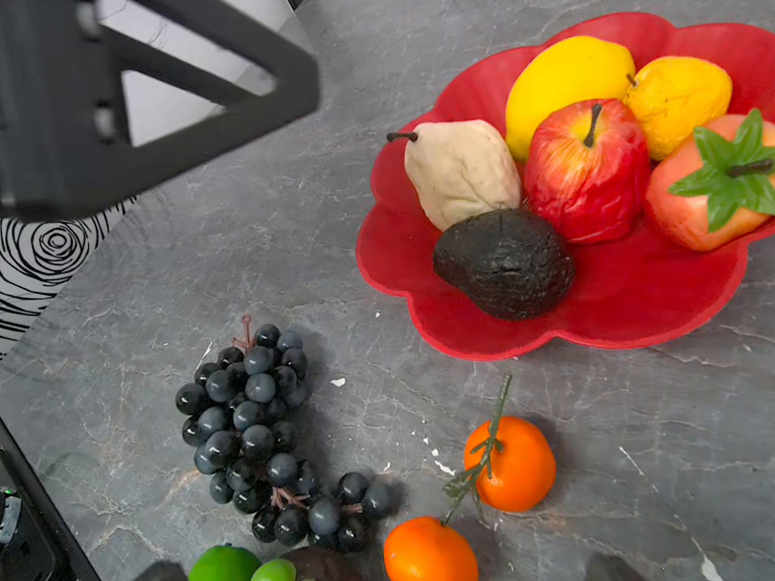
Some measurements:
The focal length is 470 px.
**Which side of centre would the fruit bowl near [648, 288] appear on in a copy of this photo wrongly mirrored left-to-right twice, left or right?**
right

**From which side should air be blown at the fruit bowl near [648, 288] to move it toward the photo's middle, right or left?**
right

